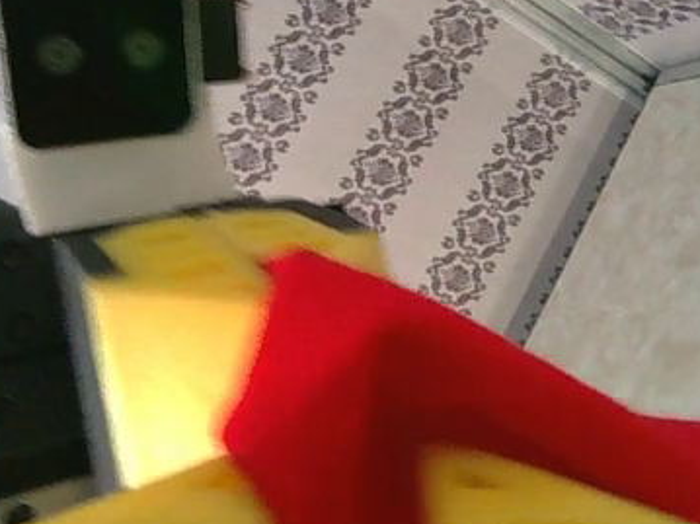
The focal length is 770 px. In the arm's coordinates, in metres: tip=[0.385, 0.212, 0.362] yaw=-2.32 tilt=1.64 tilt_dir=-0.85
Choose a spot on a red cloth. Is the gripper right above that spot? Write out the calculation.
Red cloth: pixel (601, 443)
Spot straight below the gripper: right of the picture
Gap right in the picture ≈ 0.022 m, ignoring height (the point only appears left of the landing spot because of the viewpoint)
Gap up in the picture ≈ -0.006 m
Picture right, in the arm's axes = (cos(yaw), sin(yaw)) = (cos(-2.32), sin(-2.32)) = (-0.681, -0.732)
Picture up, in the arm's axes = (-sin(yaw), cos(yaw)) = (0.732, -0.681)
Move = gap right · picture right + gap up · picture up = 0.022 · (-0.681, -0.732) + (-0.006) · (0.732, -0.681) = (-0.019, -0.012) m
Target = tip + move = (0.385, 0.212) + (-0.019, -0.012) = (0.366, 0.200) m
Length of the move = √((-0.019)² + (-0.012)²) = 0.022 m
Lined up (within 0.02 m)? 0.022 ≥ 0.02, so no
